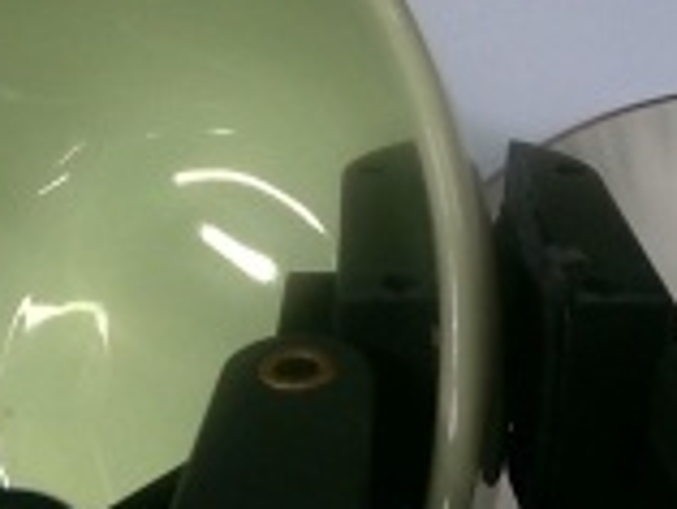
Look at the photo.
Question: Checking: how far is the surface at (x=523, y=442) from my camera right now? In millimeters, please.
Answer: Somewhere near 81 millimeters.

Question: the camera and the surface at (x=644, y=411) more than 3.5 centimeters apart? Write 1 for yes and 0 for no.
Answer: 1

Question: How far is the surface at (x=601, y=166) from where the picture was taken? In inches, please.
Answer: Approximately 8.2 inches.

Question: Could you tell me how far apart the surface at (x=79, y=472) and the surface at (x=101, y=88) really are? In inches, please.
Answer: Around 2.8 inches, point to point.

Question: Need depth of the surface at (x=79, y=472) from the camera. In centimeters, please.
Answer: 17.7 centimeters or so.

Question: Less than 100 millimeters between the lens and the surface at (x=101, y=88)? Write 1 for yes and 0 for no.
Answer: 0

